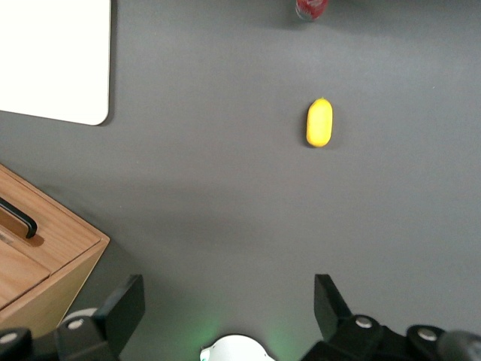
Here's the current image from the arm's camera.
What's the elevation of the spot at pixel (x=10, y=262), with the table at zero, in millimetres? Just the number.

189

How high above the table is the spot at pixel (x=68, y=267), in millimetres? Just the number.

134

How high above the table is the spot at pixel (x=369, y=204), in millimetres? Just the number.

0

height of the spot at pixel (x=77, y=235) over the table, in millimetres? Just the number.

56

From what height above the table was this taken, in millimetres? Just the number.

575

